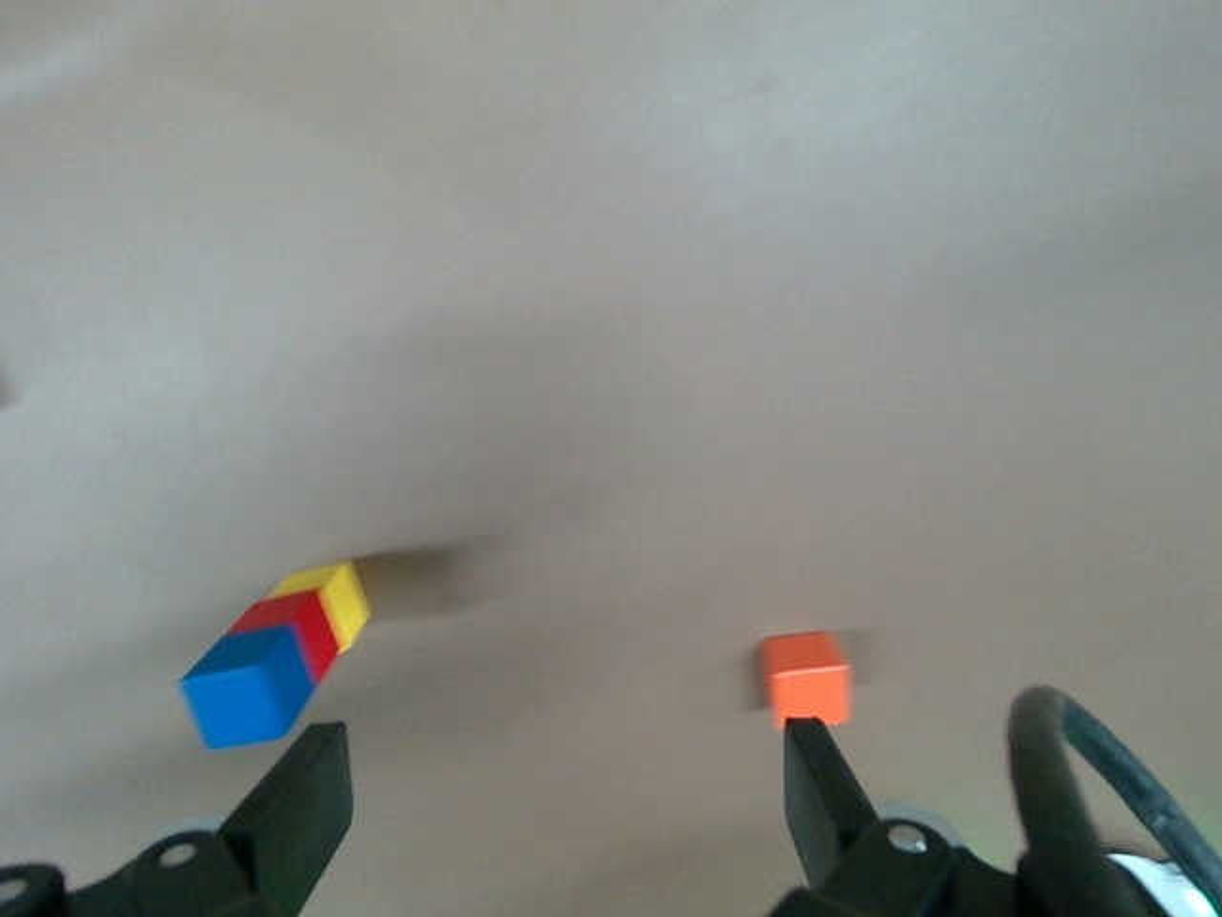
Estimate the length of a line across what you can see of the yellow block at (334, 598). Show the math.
True size ≈ 6.0 cm
Edges: (300, 572), (365, 622)
Size in pixels = √((365 - 300)² + (622 - 572)²) = 82 px
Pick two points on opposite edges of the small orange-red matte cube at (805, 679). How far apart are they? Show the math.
True size ≈ 6.0 cm
Edges: (767, 681), (851, 677)
Size in pixels = √((851 - 767)² + (681 - 677)²) = 84 px
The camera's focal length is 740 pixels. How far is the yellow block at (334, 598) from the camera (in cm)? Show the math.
Depth = focal length × true size / size in pixels = 740 × 6.0 / 82 = 54.1 cm
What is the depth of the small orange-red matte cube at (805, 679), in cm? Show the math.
Depth = focal length × true size / size in pixels = 740 × 6.0 / 84 = 52.9 cm
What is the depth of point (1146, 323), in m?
0.499
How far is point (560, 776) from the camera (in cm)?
61.5
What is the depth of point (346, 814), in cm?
15.2
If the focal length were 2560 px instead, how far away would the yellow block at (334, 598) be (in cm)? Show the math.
Depth = focal length × true size / size in pixels = 2560 × 6.0 / 82 = 187.3 cm
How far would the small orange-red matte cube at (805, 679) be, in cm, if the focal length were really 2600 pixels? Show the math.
Depth = focal length × true size / size in pixels = 2600 × 6.0 / 84 = 185.7 cm
